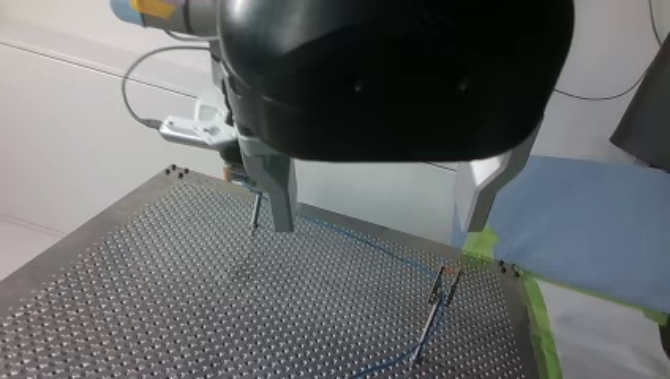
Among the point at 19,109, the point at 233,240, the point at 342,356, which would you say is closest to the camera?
the point at 342,356

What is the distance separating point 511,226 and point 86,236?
1012 millimetres

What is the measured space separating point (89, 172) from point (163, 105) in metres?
0.423

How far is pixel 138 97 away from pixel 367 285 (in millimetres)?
1091

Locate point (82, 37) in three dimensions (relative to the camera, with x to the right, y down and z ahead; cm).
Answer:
(-93.9, -61.1, 175.6)

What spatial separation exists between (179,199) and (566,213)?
3.278 feet

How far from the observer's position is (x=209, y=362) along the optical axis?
626mm

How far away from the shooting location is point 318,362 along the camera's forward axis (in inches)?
26.41

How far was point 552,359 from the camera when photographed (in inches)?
31.70

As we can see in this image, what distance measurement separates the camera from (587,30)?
4.678 feet

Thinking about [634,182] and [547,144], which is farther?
[547,144]

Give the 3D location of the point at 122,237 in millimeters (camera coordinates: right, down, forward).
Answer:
(-370, 56, 818)

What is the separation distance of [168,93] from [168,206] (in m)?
0.709

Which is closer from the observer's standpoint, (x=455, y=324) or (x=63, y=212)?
(x=455, y=324)

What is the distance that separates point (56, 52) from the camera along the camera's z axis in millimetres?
1546

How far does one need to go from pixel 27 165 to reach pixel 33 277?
1.292m

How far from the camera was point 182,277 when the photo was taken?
2.510 ft

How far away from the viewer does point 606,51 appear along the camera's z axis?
144.4 cm

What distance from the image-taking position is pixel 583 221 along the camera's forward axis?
50.74 inches

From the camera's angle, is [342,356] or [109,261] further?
[109,261]

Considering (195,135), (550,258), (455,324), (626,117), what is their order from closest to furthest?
(195,135)
(455,324)
(550,258)
(626,117)

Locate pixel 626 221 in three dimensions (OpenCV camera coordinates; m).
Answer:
(0.758, 0.046, 1.279)

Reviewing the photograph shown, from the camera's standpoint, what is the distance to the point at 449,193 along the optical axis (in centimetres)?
150.4
